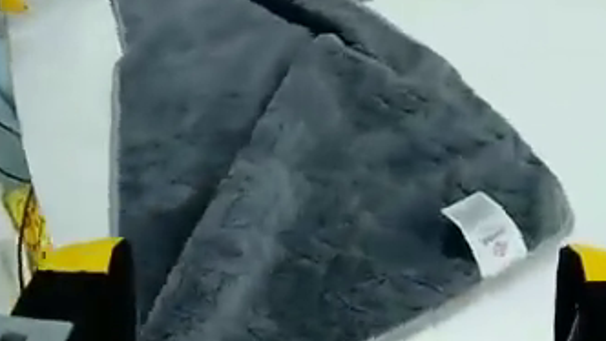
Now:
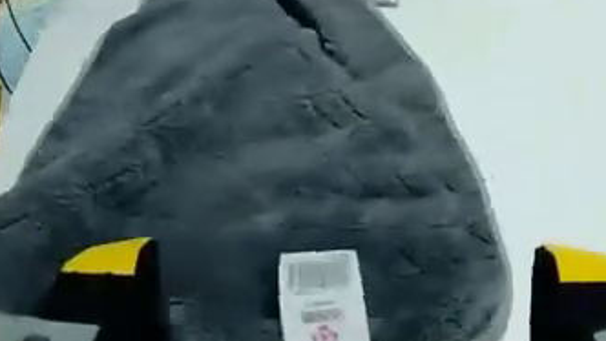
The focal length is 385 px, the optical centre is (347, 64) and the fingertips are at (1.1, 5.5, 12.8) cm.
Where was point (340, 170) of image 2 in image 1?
[432, 144]
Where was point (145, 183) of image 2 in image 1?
[295, 200]
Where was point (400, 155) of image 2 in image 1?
[462, 123]
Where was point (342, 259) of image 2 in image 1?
[480, 199]
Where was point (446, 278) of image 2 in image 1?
[528, 192]
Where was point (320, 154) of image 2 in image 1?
[412, 135]
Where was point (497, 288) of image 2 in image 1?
[561, 190]
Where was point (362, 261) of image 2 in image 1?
[490, 196]
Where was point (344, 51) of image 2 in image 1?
[372, 50]
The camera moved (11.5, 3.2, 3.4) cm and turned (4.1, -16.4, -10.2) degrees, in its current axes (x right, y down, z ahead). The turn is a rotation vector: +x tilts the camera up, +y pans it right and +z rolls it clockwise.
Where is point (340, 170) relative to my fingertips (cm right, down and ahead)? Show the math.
In image 1: (432, 144)
Lens distortion: small
With the camera's turn undone = (432, 144) rotated by (-4.1, 16.4, 10.2) degrees = (540, 210)
Disparity in x = 540 - 340 = 200 px
Pixels from centre = 540 - 347 = 193 px
Depth = (focal length * move right - pixels from centre * move ahead) / disparity = (385 * 11.5 - 193 * 3.4) / 200 = (4427.5 - 656.2) / 200 = 3771.3 / 200 = 18.9 cm
Right of the camera = (x - centre x) * depth / focal length = (340 - 347) * 18.9 / 385 = -0.3 cm
Down from the camera = (y - centre y) * depth / focal length = (170 - 64) * 18.9 / 385 = 5.2 cm
From the fingertips = (right, down, depth) - fingertips = (-0.3, 5.2, 18.9) - (1.1, 5.5, 12.8) = (-1.4, -0.3, 6.1) cm
Is that point where the fingertips would close? no
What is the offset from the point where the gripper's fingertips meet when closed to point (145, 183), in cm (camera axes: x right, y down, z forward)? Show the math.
In image 1: (295, 200)
Lens distortion: too large to triangulate
Depth by eye ~ 17.8 cm
Right of the camera ~ -10.8 cm
Down from the camera ~ 6.3 cm
From the fingertips = (right, down, depth) - fingertips = (-10.8, 6.3, 17.8) - (1.1, 5.5, 12.8) = (-11.9, 0.8, 5.0) cm
Is that point where the fingertips would close? no
